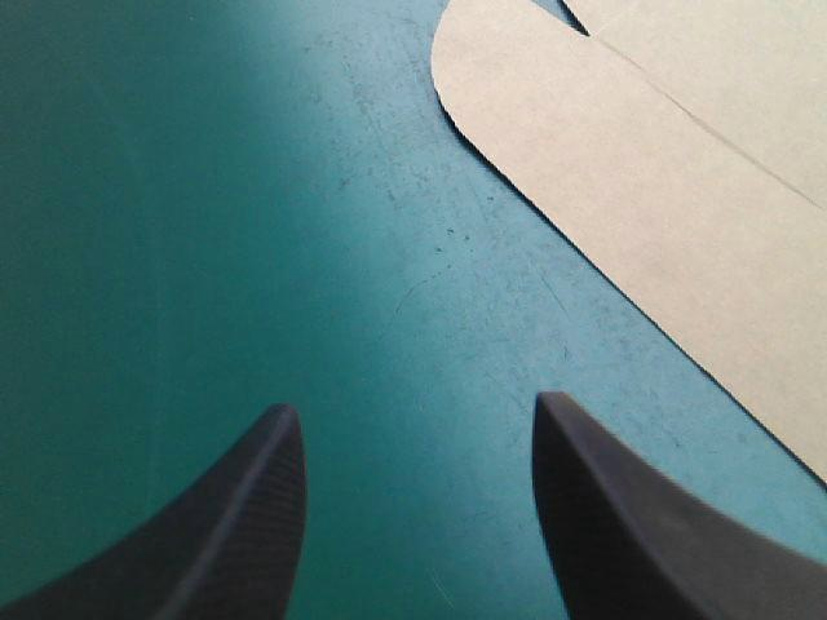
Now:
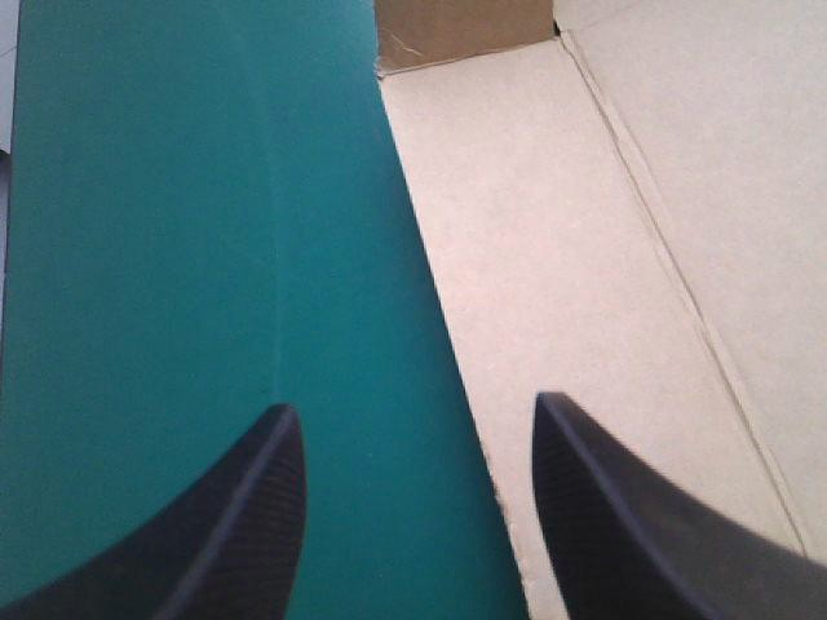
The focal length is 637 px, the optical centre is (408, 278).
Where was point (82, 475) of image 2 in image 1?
out of view
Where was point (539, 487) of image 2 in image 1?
on the gripper
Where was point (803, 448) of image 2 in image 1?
hidden
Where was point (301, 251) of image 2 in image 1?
[185, 364]
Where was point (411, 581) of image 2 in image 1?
out of view
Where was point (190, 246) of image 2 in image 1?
[67, 359]
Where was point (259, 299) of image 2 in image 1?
[138, 415]
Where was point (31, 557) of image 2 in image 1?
out of view
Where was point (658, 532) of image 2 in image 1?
on the gripper
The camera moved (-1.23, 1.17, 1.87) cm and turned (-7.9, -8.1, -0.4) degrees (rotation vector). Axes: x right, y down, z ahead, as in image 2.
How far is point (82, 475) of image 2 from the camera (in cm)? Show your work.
Same point in image 1: out of view, so can't triangulate
Estimated depth ≈ 34.3 cm
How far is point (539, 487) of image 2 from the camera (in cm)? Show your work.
Same point in image 1: it moves with the camera, so can't triangulate
Estimated depth ≈ 11.4 cm
